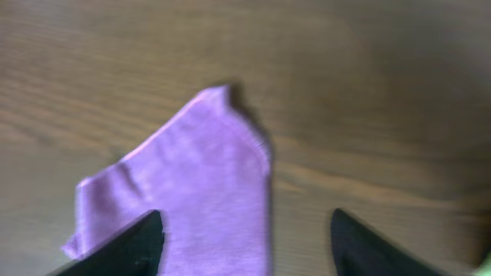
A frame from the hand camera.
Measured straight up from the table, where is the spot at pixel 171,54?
0 mm

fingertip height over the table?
155 mm

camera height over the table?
254 mm

